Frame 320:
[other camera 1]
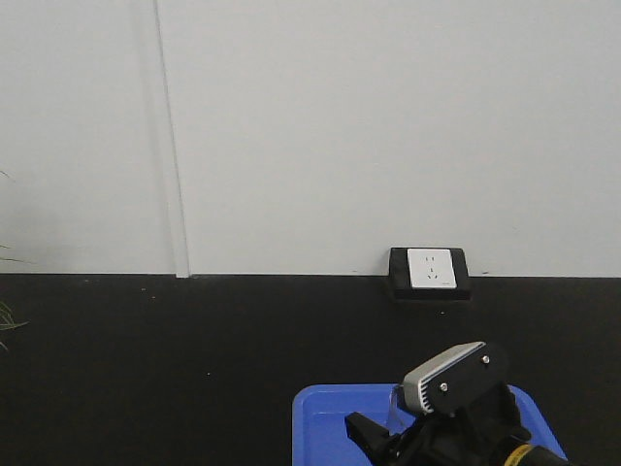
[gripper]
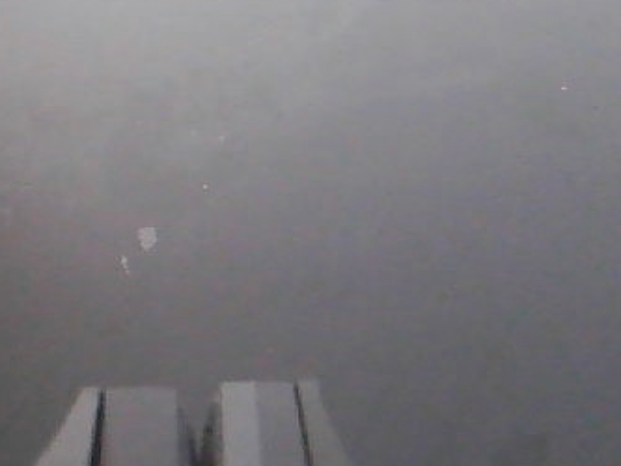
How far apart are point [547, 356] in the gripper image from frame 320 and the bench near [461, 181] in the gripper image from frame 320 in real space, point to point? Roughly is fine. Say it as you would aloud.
ten centimetres

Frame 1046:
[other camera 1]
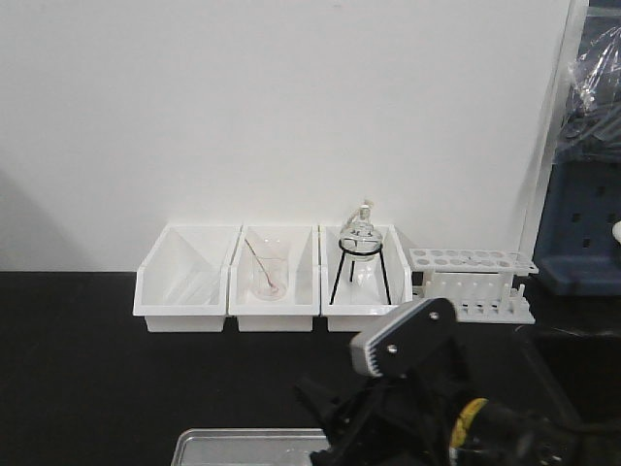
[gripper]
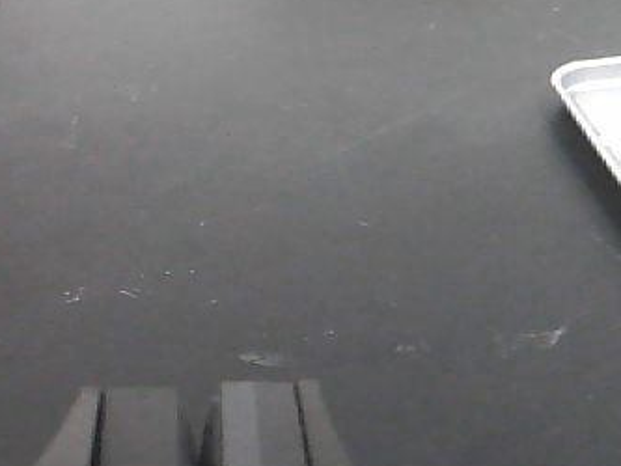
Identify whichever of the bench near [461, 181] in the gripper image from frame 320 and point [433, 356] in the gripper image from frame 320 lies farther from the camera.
the bench near [461, 181] in the gripper image from frame 320

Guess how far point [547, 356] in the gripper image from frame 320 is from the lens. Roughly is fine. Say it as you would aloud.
thirty centimetres

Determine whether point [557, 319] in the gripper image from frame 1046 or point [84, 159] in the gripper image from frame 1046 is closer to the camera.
point [557, 319] in the gripper image from frame 1046

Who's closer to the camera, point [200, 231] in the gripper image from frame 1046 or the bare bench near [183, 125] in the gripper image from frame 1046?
point [200, 231] in the gripper image from frame 1046

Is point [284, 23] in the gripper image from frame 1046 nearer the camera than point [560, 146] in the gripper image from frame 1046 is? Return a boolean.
false

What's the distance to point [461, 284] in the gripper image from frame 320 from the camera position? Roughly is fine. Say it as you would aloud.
thirty-three centimetres

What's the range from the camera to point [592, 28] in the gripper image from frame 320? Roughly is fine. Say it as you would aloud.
forty-seven centimetres

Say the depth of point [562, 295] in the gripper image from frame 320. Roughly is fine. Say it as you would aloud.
thirty-two centimetres

